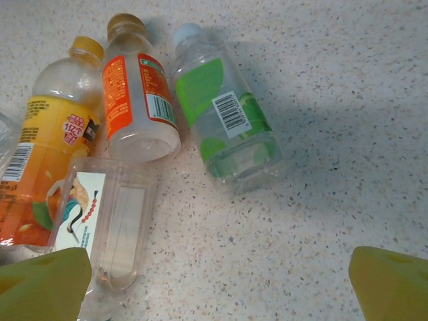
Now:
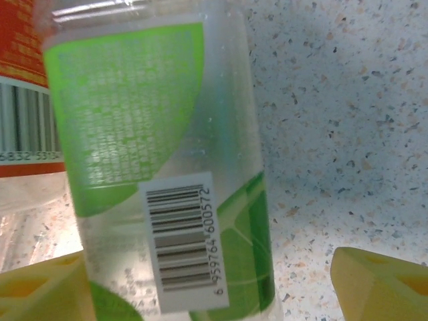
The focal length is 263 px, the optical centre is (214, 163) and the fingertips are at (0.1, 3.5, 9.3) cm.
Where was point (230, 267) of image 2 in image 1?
[248, 116]
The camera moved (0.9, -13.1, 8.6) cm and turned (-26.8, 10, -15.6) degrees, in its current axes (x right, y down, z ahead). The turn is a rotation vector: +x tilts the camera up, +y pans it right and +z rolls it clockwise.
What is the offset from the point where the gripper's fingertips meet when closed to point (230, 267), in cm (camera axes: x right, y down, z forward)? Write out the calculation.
Match in image 1: (248, 116)
Lens distortion: small
With the camera's turn undone = (248, 116) rotated by (26.8, -10, 15.6) degrees = (237, -24)
Disparity in y = -24 - 267 = -291 px
Pixels from centre = -24 - 163 = -187 px
Depth = (focal length · move down - pixels from centre · move ahead) / disparity = (263 · (-13.1) - (-187) · 8.6) / (-291) = (-3445.3 - (-1608.2)) / (-291) = -1837.1 / (-291) = 6.3 cm
Right of the camera = (x - centre x) · depth / focal length = (230 - 214) · 6.3 / 263 = 0.4 cm
Down from the camera = (y - centre y) · depth / focal length = (267 - 163) · 6.3 / 263 = 2.5 cm
From the fingertips = (right, down, depth) - fingertips = (0.4, 2.5, 6.3) - (0.1, 3.5, 9.3) = (0.3, -1.0, -3.0) cm
Between the fingers? no
